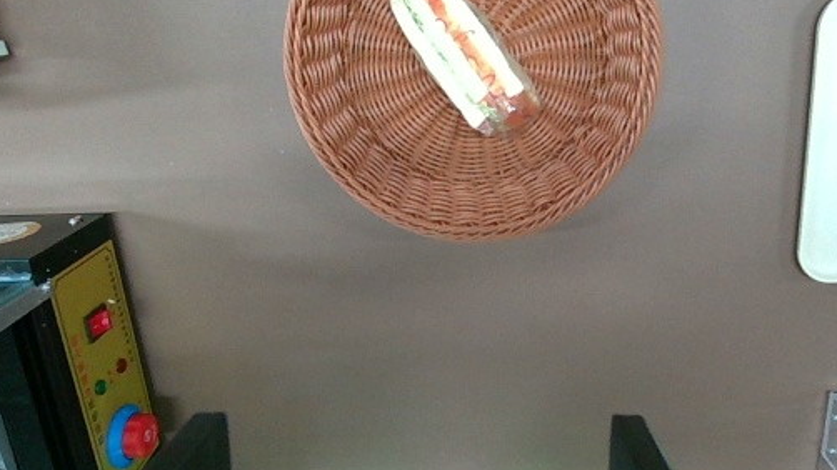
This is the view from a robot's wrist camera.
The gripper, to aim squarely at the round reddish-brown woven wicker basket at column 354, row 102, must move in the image up.
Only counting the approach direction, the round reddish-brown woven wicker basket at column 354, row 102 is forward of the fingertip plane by 0.415 m.
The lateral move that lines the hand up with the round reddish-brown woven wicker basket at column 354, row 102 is 0.088 m left.
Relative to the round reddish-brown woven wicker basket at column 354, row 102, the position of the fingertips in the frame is lower.
